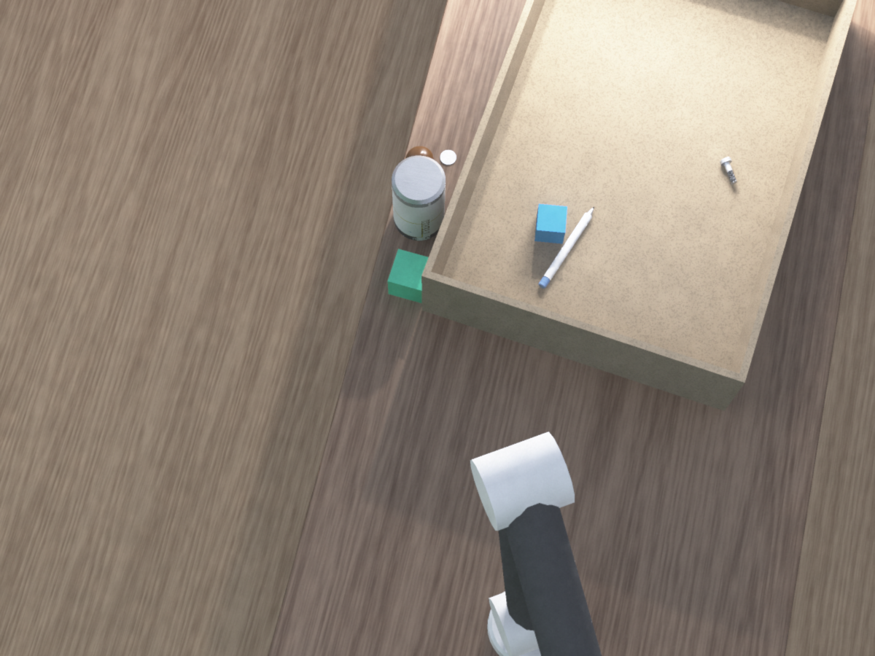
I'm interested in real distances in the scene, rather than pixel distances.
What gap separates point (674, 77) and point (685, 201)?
18.3 centimetres

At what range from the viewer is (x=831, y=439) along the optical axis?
105.47 inches

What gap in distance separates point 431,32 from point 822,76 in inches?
48.48

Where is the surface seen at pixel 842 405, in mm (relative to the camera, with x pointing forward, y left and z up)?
(2701, -761, -146)

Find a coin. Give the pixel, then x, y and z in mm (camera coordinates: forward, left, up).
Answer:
(448,157), at (1898, -14, 225)

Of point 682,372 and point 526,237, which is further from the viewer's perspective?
point 526,237

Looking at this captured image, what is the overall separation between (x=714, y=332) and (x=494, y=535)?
0.383 meters

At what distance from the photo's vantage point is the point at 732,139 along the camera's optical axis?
6.264ft

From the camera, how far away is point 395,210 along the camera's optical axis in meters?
1.808

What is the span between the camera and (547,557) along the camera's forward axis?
4.287 feet

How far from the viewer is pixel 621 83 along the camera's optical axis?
6.351ft

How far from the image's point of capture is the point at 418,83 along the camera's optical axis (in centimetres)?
291.8

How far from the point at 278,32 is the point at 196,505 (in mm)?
995

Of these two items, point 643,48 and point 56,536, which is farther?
point 56,536

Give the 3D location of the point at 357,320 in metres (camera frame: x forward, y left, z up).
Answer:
(2.748, 0.153, 0.015)

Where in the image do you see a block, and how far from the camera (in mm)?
(550,224), 1827 mm

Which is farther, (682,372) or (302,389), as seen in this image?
(302,389)

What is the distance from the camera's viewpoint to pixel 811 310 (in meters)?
1.833

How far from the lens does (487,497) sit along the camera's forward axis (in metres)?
1.311
